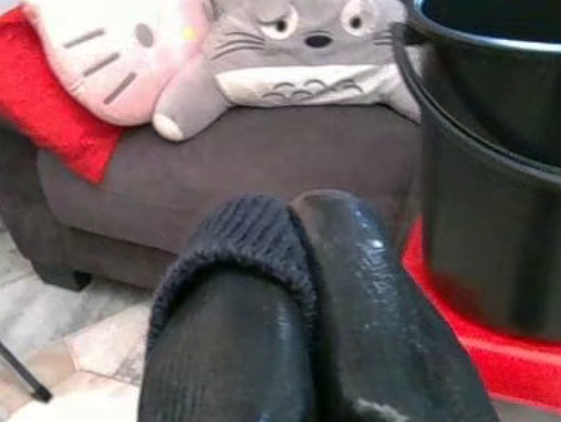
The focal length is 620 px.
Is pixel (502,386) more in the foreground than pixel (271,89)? yes
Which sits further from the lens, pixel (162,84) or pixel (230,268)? pixel (162,84)
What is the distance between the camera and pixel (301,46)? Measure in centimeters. 104.4cm
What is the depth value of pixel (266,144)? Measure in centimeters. 104.6cm
